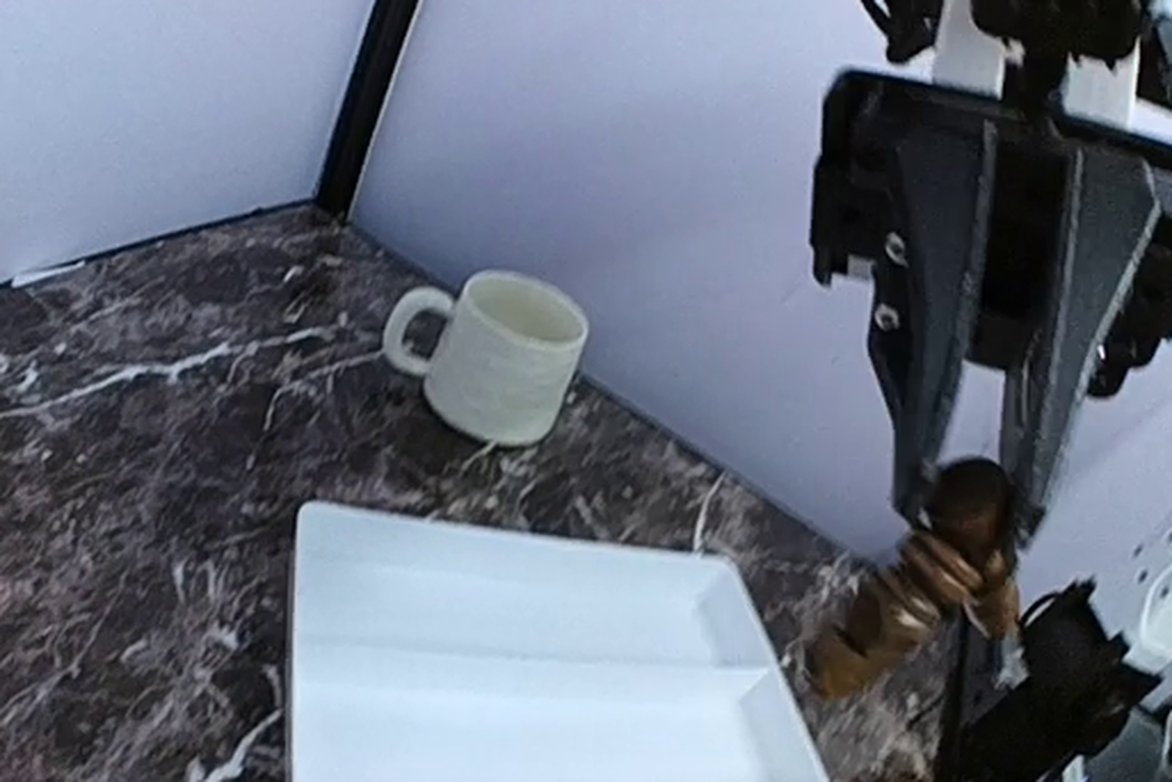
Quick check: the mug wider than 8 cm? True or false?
True.

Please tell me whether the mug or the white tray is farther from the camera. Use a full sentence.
Of the mug and the white tray, the more distant from the viewpoint is the mug.

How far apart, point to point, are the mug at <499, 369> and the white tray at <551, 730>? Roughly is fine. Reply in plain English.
Straight-line distance, the mug at <499, 369> to the white tray at <551, 730>: 24 cm.

